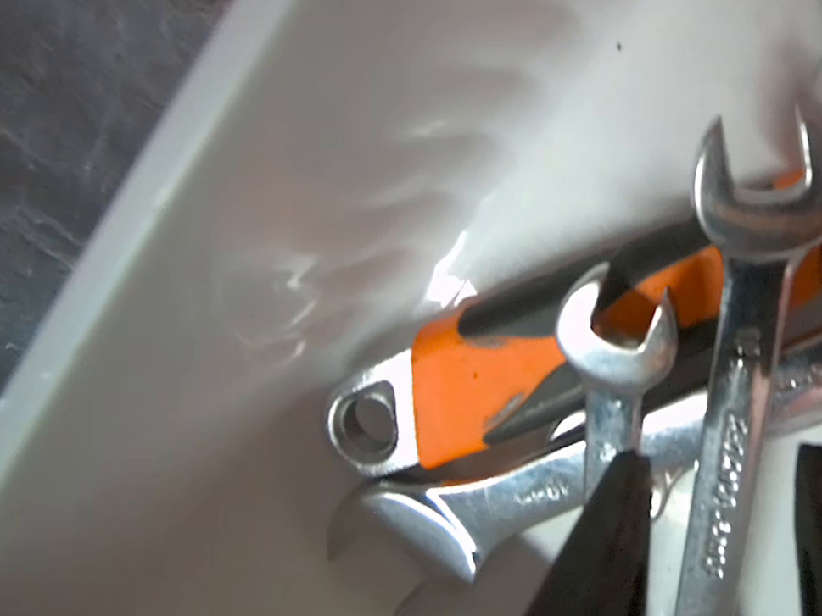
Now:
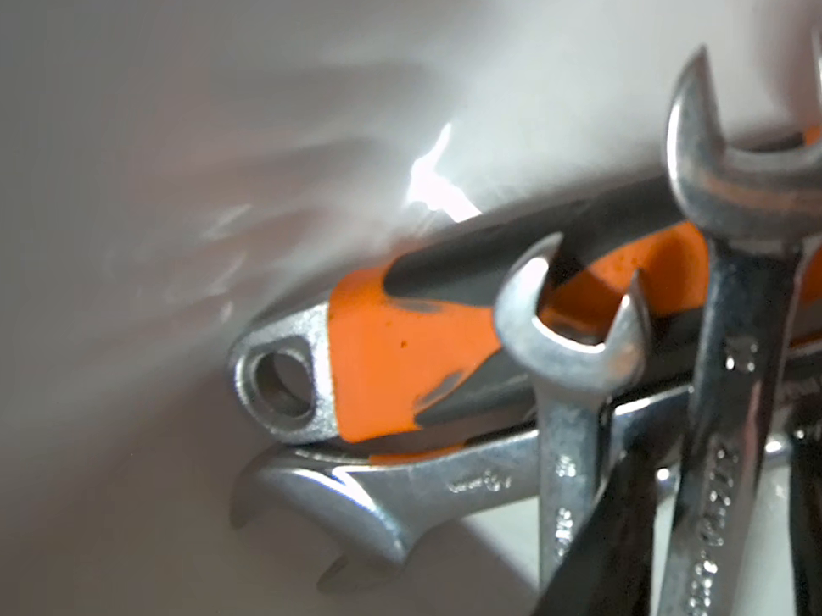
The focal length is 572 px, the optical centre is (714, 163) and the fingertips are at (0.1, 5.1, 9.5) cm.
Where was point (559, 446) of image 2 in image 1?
[603, 435]
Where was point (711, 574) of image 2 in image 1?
[725, 533]
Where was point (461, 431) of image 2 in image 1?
[521, 448]
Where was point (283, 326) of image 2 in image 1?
[371, 374]
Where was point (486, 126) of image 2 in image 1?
[533, 182]
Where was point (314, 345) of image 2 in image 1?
[396, 387]
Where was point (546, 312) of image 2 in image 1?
[597, 326]
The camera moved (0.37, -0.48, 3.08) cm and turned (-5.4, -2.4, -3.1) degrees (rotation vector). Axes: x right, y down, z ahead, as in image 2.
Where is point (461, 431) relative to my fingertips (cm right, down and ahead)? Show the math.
Match in image 1: (521, 448)
Lens distortion: small
Without the rotation = (521, 448) rotated by (5.4, 2.4, 3.1) degrees = (542, 371)
Shift in x = 542 - 461 = 81 px
Pixels from centre = 542 - 714 = -172 px
Depth = (focal length * move right - pixels from centre * move ahead) / shift = (572 * 0.37 - (-172) * 3.08) / 81 = (211.64 - (-529.76)) / 81 = 741.4 / 81 = 9.2 cm
Right of the camera ~ -4.1 cm
Down from the camera ~ 4.0 cm
From the fingertips = (right, down, depth) - fingertips = (-4.1, 4.0, 9.2) - (0.1, 5.1, 9.5) = (-4.2, -1.1, -0.3) cm
Is that point where the fingertips would close? maybe
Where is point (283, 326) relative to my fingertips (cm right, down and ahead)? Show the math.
Match in image 1: (371, 374)
Lens distortion: small
Without the rotation = (371, 374) rotated by (5.4, 2.4, 3.1) degrees = (403, 293)
Shift in x = 403 - 283 = 120 px
Pixels from centre = 403 - 714 = -311 px
Depth = (focal length * move right - pixels from centre * move ahead) / shift = (572 * 0.37 - (-311) * 3.08) / 120 = (211.64 - (-957.88)) / 120 = 1169.52 / 120 = 9.7 cm
Right of the camera ~ -7.4 cm
Down from the camera ~ 2.6 cm
From the fingertips = (right, down, depth) - fingertips = (-7.4, 2.6, 9.7) - (0.1, 5.1, 9.5) = (-7.5, -2.5, 0.2) cm
Is that point where the fingertips would close? no
